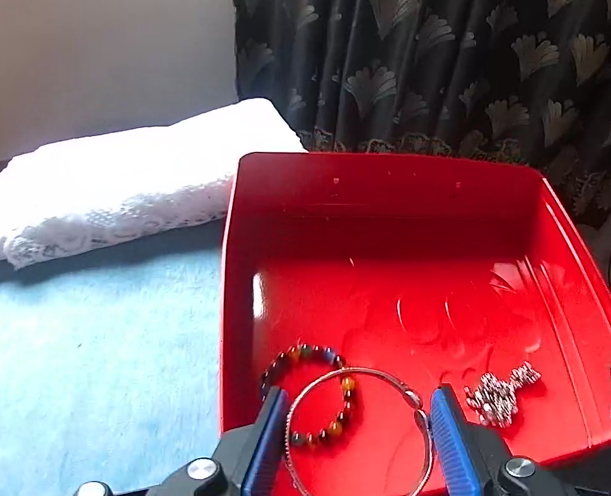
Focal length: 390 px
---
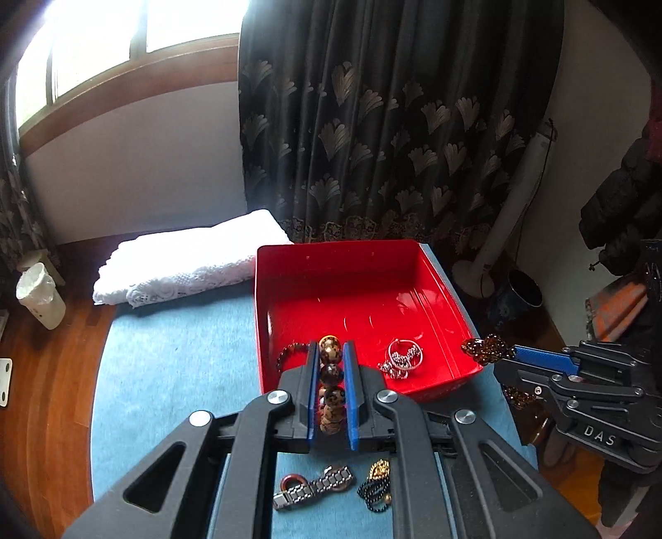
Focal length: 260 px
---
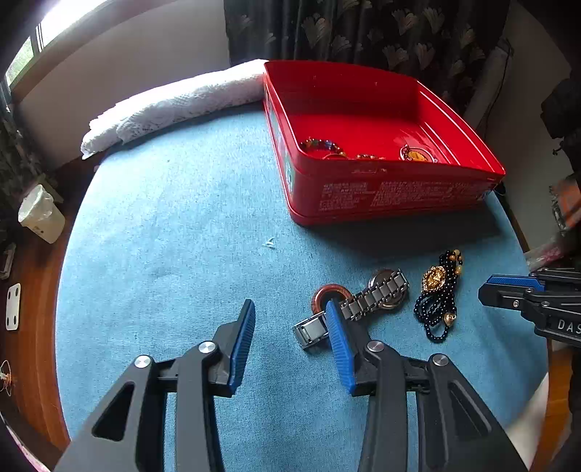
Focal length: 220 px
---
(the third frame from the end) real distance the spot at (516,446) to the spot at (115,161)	390 millimetres
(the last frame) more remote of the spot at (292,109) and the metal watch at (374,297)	the spot at (292,109)
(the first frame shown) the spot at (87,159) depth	322 millimetres
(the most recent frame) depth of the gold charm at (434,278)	156 millimetres
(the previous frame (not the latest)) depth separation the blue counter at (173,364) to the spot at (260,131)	483 millimetres
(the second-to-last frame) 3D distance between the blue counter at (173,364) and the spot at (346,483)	248 millimetres
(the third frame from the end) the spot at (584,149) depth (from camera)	890 millimetres
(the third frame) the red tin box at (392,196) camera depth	158 millimetres
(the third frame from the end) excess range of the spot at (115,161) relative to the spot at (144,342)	72 millimetres
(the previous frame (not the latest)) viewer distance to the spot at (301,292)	374 millimetres
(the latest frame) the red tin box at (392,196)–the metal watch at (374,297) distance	79 millimetres
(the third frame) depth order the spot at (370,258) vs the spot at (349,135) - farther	the spot at (349,135)
